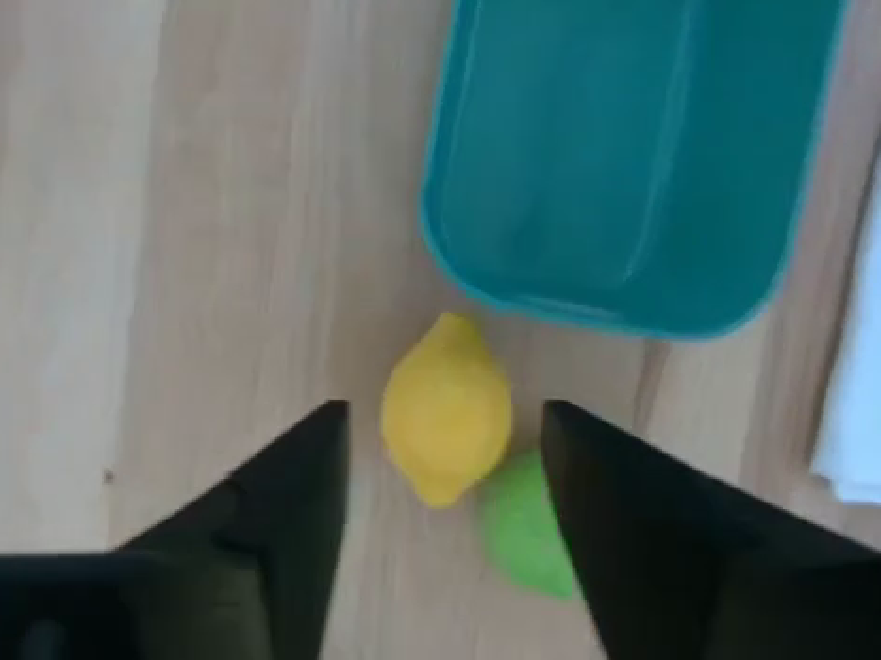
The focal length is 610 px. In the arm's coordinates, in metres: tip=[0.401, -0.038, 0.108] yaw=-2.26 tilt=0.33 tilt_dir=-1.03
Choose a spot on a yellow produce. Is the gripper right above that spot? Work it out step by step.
Yellow produce: at (446, 406)
Where the gripper would land: (398, 376)
Gap right in the picture ≈ 0.015 m
Gap up in the picture ≈ -0.009 m
Picture right, in the arm's axes = (cos(yaw), sin(yaw)) = (cos(-2.26), sin(-2.26)) = (-0.636, -0.772)
Picture up, in the arm's axes = (-sin(yaw), cos(yaw)) = (0.772, -0.636)
Move = gap right × picture right + gap up × picture up = 0.015 × (-0.636, -0.772) + (-0.009) × (0.772, -0.636) = (-0.016, -0.006) m
Target = tip + move = (0.401, -0.038) + (-0.016, -0.006) = (0.385, -0.044) m
Length of the move = √((-0.016)² + (-0.006)²) = 0.017 m
Lined up (within 0.02 m)? 0.017 < 0.02, so yes
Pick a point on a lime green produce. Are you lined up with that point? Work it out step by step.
Lime green produce: at (529, 528)
Where the gripper would land: (398, 376)
Gap right in the picture ≈ 0.043 m
Gap up in the picture ≈ -0.050 m
Picture right, in the arm's axes = (cos(yaw), sin(yaw)) = (cos(-2.26), sin(-2.26)) = (-0.636, -0.772)
Picture up, in the arm's axes = (-sin(yaw), cos(yaw)) = (0.772, -0.636)
Move = gap right × picture right + gap up × picture up = 0.043 × (-0.636, -0.772) + (-0.050) × (0.772, -0.636) = (-0.066, -0.001) m
Target = tip + move = (0.401, -0.038) + (-0.066, -0.001) = (0.335, -0.039) m
Length of the move = √((-0.066)² + (-0.001)²) = 0.066 m
Lined up (within 0.02 m)? 0.066 ≥ 0.02, so no
